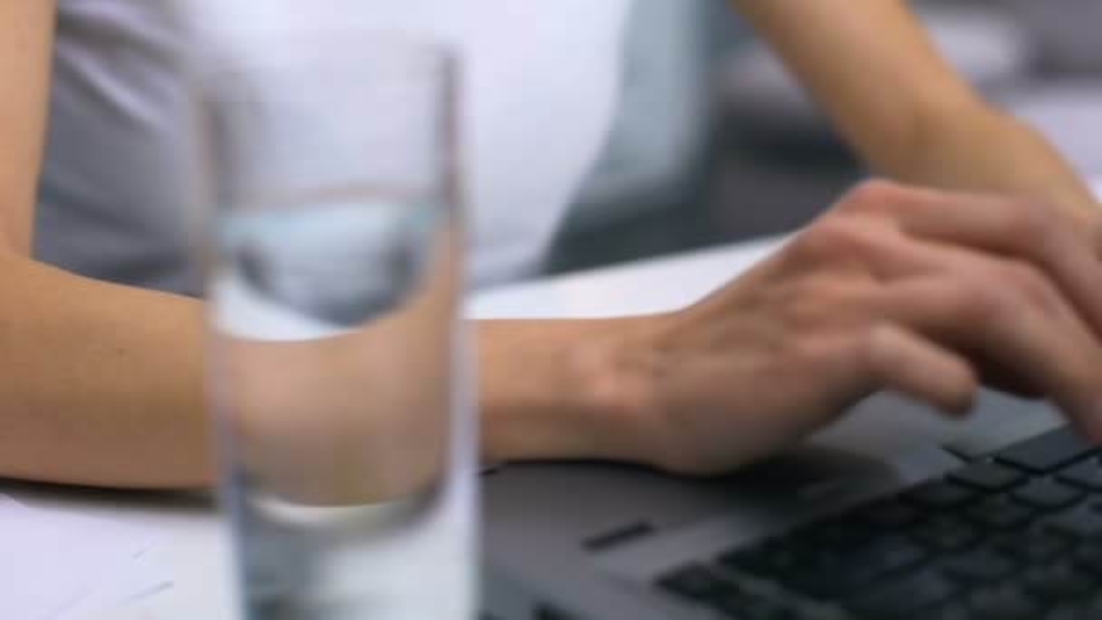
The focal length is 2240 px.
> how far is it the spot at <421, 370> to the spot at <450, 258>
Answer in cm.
2.7
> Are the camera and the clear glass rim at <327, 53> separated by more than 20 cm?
yes
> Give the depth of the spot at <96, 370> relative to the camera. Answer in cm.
69.6
